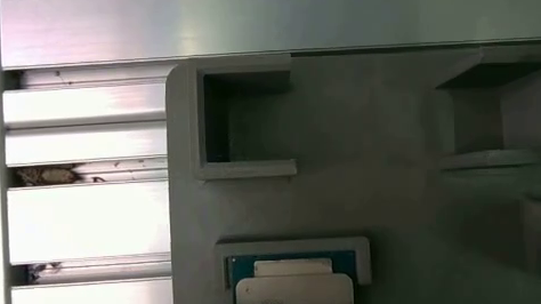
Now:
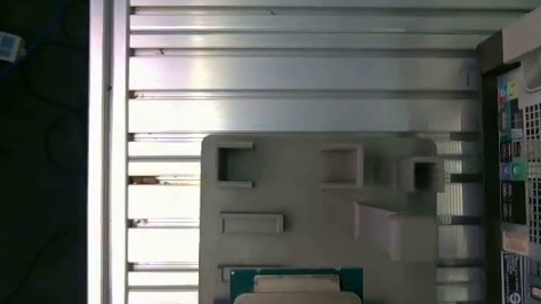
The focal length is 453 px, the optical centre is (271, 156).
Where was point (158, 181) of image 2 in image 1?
[78, 176]
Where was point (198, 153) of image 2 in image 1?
[160, 109]
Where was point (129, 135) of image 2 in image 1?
[7, 78]
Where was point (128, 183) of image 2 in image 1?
[7, 181]
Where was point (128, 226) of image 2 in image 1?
[13, 283]
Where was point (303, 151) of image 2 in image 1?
[398, 88]
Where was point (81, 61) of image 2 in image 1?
hidden
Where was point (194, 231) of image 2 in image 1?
[162, 284]
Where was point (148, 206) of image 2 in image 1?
[56, 234]
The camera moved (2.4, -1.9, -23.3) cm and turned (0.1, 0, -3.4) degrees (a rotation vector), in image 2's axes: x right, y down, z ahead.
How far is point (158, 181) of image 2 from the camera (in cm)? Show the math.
Match in image 1: (78, 176)
Lens distortion: small
With the camera's turn undone = (78, 176) rotated by (-0.1, 0, 3.4) degrees = (77, 165)
Parallax in x = 77 - 158 = -81 px
Pixels from centre = 77 - 271 = -194 px
Depth = (focal length × move right - pixels from centre × move ahead) / parallax = (453 × 2.4 - (-194) × (-23.3)) / (-81) = (1087.2 - 4520.2) / (-81) = -3433 / (-81) = 42.4 cm
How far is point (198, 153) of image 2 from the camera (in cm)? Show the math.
Match in image 1: (160, 109)
Lens distortion: small
With the camera's turn undone = (160, 109) rotated by (-0.1, 0, 3.4) degrees = (163, 103)
Parallax in y = 103 - 153 = -50 px
Pixels from centre = 103 - 156 = -53 px
Depth = (focal length × move down - pixels from centre × move ahead) / parallax = (453 × (-1.9) - (-53) × (-23.3)) / (-50) = (-860.7 - 1234.9) / (-50) = -2095.6 / (-50) = 41.9 cm
